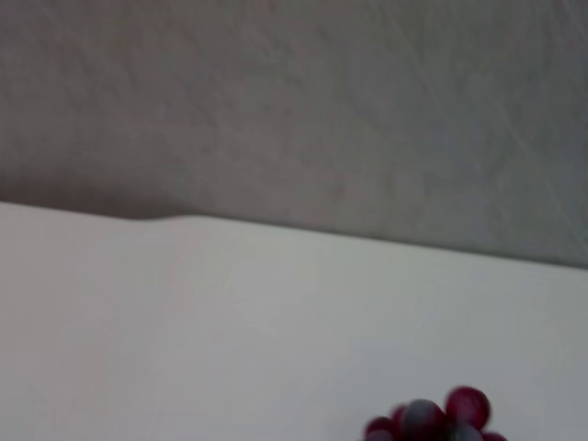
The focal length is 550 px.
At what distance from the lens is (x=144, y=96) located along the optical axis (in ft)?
1.51

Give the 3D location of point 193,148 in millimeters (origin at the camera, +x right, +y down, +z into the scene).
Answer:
(-92, -63, 481)

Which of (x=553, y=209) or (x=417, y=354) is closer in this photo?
(x=417, y=354)

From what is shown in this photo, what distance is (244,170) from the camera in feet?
1.60

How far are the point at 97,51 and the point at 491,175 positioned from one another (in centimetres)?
32.8

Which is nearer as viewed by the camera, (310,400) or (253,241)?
(310,400)

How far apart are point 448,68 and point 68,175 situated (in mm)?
344

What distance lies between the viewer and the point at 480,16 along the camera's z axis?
0.40 meters

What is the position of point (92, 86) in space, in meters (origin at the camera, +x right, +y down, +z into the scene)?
(-0.170, -0.110, 0.459)

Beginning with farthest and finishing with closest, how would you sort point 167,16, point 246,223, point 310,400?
1. point 246,223
2. point 167,16
3. point 310,400

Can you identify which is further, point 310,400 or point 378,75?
point 378,75

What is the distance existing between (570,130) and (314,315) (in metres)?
0.24

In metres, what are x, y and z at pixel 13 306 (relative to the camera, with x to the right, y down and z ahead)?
(-0.214, 0.063, 0.419)

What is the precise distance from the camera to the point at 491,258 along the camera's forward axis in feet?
1.65

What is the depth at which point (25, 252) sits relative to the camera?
1.523 feet

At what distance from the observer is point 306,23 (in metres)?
0.42

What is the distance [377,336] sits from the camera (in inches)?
15.97

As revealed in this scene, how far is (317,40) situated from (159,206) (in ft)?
0.70

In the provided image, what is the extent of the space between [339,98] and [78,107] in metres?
0.22

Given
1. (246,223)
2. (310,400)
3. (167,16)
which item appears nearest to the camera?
(310,400)

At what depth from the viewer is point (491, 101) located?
42.5cm

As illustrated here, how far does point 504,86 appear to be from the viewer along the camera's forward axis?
41.8cm

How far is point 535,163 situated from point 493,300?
11.3cm
